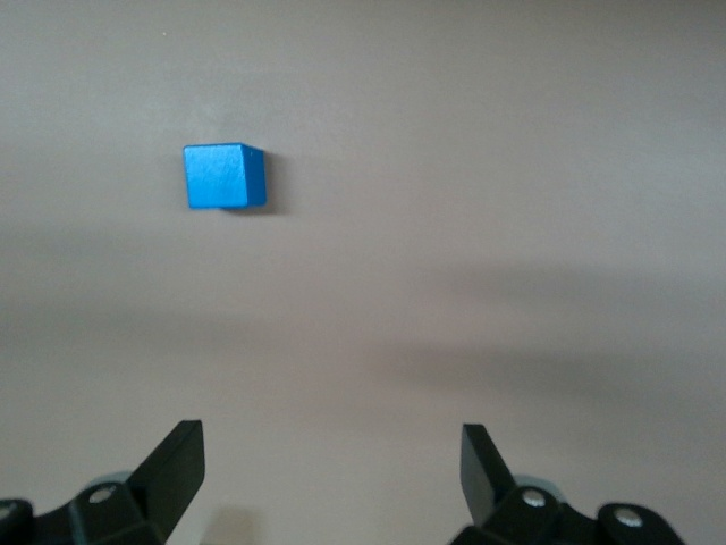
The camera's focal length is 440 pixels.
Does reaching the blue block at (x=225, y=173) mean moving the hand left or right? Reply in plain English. With the gripper as reference, the blue block at (x=225, y=173) sits to the left.
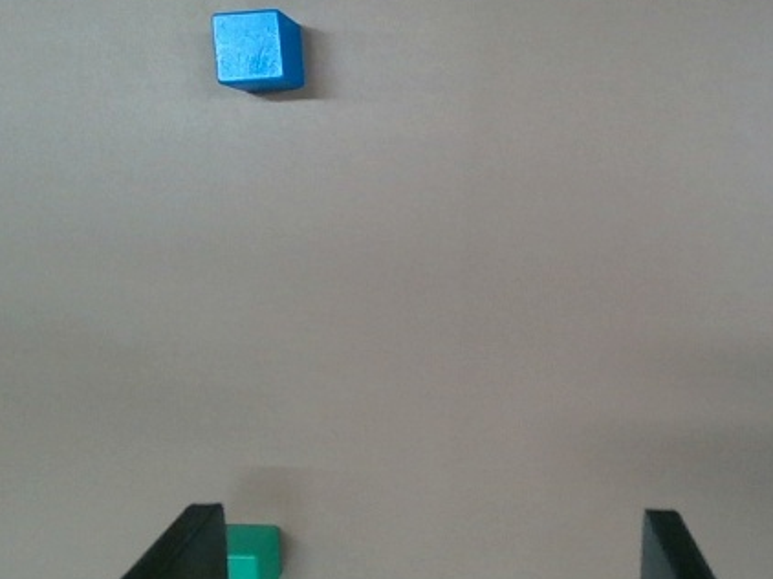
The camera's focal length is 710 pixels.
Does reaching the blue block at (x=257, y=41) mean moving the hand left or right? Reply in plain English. With the gripper as reference, the blue block at (x=257, y=41) sits to the left.
